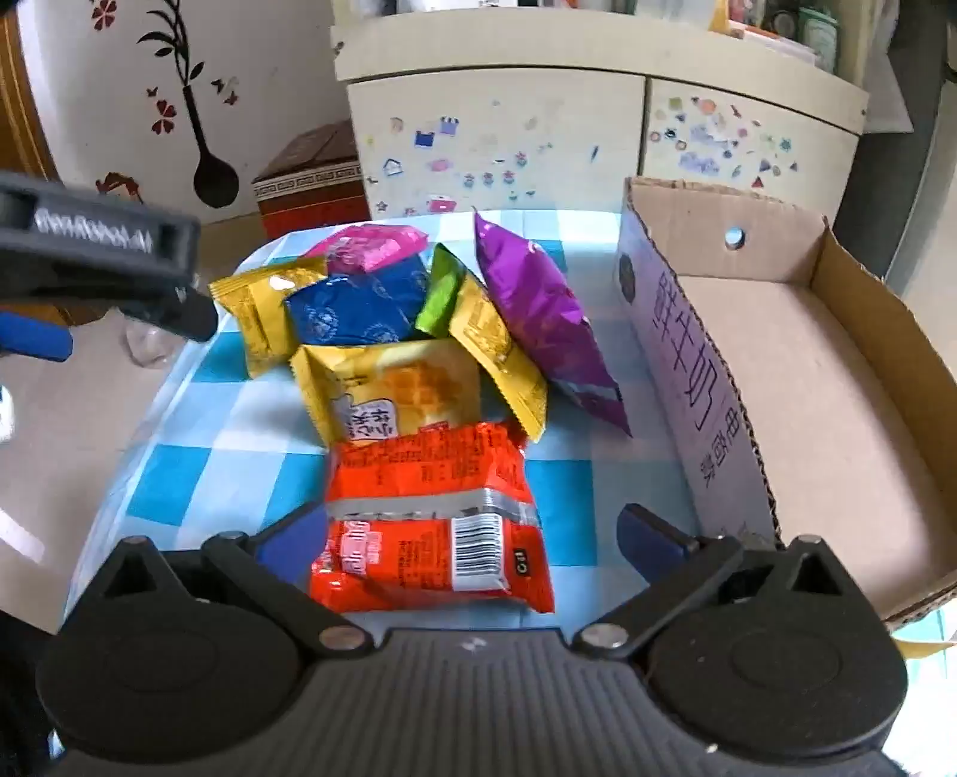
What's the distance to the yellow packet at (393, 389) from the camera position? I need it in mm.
196 mm
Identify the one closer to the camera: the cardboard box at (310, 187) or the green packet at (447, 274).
the green packet
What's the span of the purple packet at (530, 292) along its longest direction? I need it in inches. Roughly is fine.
5 in
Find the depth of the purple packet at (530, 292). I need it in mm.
193 mm
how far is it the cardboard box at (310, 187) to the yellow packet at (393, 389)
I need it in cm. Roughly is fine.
50 cm
